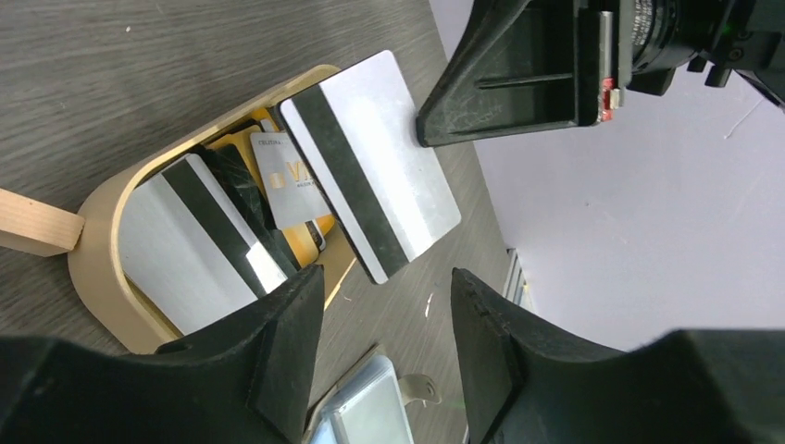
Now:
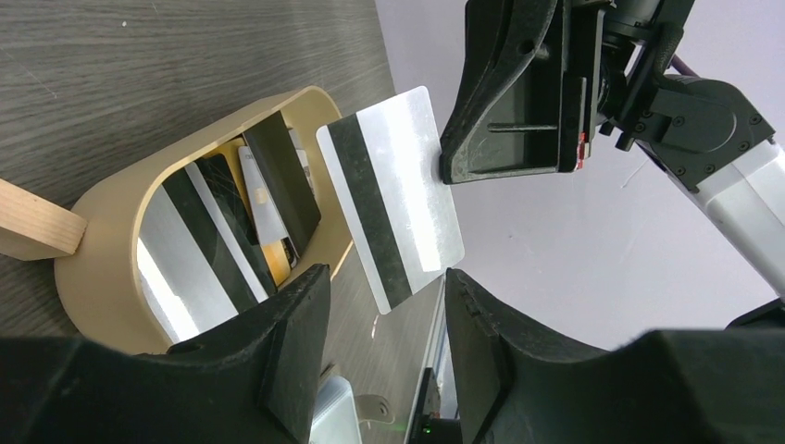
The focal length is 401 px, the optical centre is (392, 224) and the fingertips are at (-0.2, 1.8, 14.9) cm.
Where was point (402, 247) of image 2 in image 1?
[388, 214]
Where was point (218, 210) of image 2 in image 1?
[227, 198]
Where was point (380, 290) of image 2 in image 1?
[373, 260]
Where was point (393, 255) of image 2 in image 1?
[381, 222]
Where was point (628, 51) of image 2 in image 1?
out of view
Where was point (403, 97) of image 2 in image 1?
[365, 63]
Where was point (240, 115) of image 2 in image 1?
[246, 102]
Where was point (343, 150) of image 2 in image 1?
[312, 121]
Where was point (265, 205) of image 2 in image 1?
[282, 190]
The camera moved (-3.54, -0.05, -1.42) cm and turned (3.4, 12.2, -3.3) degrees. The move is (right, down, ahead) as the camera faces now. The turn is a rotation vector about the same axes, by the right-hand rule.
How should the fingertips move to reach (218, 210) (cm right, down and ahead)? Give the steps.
In image 1: (227, 198)
Lens distortion: small
Without the rotation = (227, 198) rotated by (-3.4, -12.2, 3.3) degrees = (118, 207)
Shift in x = 118 − 218 = -100 px
Pixels from centre = 118 − 392 = -274 px
Depth = (focal length × move right − pixels from centre × move ahead) / shift = (401 × (-3.54) − (-274) × (-1.42)) / (-100) = (-1419.54 − 389.08) / (-100) = -1808.62 / (-100) = 18.1 cm
Right of the camera = (x − centre x) × depth / focal length = (218 − 392) × 18.1 / 401 = -7.9 cm
Down from the camera = (y − centre y) × depth / focal length = (210 − 224) × 18.1 / 401 = -0.6 cm
From the fingertips = (right, down, depth) − fingertips = (-7.9, -0.6, 18.1) − (-0.2, 1.8, 14.9) = (-7.7, -2.4, 3.2) cm
Would closing now pinch that exact spot? no
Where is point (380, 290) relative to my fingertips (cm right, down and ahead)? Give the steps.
In image 1: (373, 260)
Lens distortion: small
Without the rotation = (373, 260) rotated by (-3.4, -12.2, 3.3) degrees = (282, 282)
Shift in x = 282 − 380 = -98 px
Pixels from centre = 282 − 392 = -110 px
Depth = (focal length × move right − pixels from centre × move ahead) / shift = (401 × (-3.54) − (-110) × (-1.42)) / (-98) = (-1419.54 − 156.2) / (-98) = -1575.74 / (-98) = 16.1 cm
Right of the camera = (x − centre x) × depth / focal length = (380 − 392) × 16.1 / 401 = -0.5 cm
Down from the camera = (y − centre y) × depth / focal length = (290 − 224) × 16.1 / 401 = 2.6 cm
From the fingertips = (right, down, depth) − fingertips = (-0.5, 2.6, 16.1) − (-0.2, 1.8, 14.9) = (-0.3, 0.8, 1.2) cm
Would closing now pinch that exact spot? maybe
